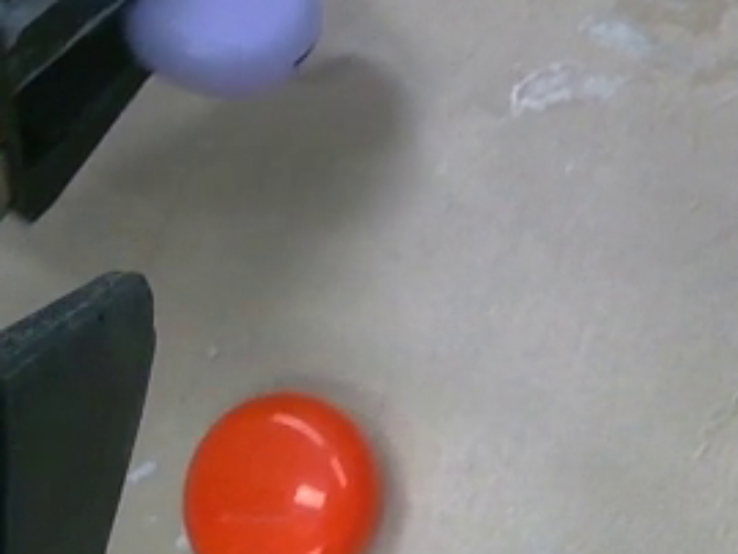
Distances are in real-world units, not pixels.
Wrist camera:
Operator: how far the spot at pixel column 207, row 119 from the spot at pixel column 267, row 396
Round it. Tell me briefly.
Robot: Close to 4 inches.
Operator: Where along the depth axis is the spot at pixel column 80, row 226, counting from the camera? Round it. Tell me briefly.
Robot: It's about 13 inches away.
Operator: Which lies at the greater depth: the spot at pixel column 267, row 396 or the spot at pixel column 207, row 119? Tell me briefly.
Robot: The spot at pixel column 207, row 119 lies farther out.
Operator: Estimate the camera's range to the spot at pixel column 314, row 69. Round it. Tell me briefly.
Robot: I'd say 12 inches.
